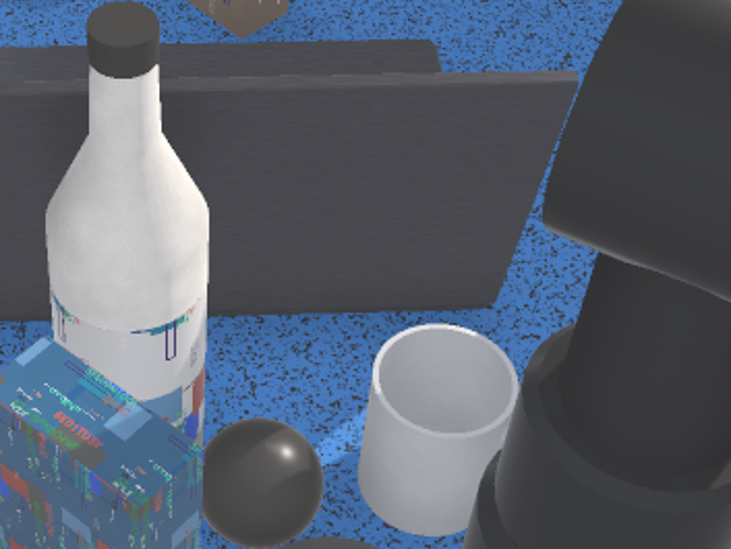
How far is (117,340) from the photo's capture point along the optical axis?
740 mm

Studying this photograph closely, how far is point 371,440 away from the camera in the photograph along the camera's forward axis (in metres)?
0.832

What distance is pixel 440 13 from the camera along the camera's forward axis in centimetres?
115.3

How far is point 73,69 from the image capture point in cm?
106.2
